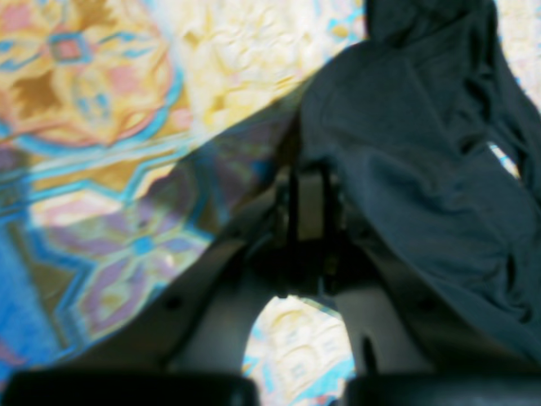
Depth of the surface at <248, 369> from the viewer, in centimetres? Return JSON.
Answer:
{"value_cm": 18.2}
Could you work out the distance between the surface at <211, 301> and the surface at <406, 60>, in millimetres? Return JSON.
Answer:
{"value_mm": 233}
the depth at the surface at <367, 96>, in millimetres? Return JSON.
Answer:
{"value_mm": 209}
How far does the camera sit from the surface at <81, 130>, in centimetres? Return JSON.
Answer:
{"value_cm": 14.3}
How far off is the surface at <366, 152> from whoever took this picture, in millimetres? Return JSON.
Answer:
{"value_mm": 206}
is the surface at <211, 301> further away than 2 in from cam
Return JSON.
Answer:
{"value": true}
